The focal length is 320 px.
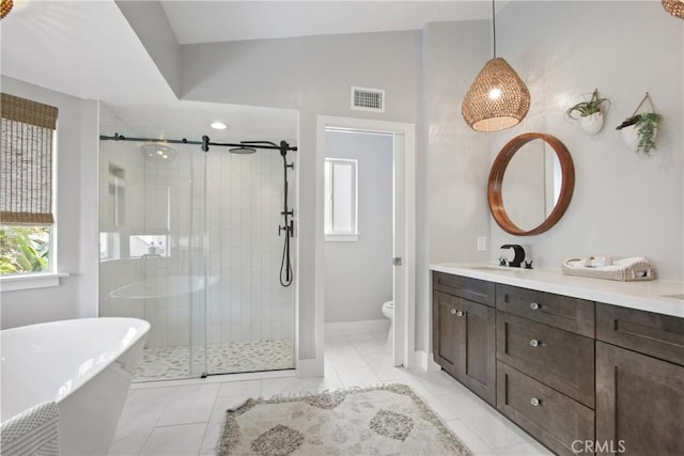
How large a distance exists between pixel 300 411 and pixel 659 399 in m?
1.74

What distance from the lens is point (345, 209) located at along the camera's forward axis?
3.81m

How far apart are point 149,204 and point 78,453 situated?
1.89m

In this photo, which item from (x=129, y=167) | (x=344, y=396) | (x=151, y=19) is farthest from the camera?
(x=129, y=167)

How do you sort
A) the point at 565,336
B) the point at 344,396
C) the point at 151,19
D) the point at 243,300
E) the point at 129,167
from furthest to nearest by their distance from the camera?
the point at 243,300
the point at 129,167
the point at 344,396
the point at 151,19
the point at 565,336

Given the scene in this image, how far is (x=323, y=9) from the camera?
235 centimetres

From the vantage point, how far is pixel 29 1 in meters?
1.43

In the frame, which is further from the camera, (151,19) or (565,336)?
(151,19)

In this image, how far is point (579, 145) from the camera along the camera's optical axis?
2082 mm

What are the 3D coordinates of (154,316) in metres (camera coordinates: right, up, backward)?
(-1.62, -0.77, -2.78)

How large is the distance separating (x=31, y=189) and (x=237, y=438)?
2161 millimetres

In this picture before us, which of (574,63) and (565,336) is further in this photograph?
(574,63)

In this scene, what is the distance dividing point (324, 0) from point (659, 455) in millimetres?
2943

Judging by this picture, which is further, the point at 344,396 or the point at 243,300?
the point at 243,300

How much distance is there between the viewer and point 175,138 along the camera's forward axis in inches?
111

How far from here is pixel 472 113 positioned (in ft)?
7.18

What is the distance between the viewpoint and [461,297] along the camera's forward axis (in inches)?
92.3

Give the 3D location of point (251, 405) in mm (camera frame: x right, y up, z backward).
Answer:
(-597, -1173, -2123)

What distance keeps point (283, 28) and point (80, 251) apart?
230cm

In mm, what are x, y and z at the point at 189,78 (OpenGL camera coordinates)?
(-1167, 1147, -2461)

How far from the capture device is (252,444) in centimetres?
172

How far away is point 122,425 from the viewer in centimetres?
191

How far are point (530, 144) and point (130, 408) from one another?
3.36 metres
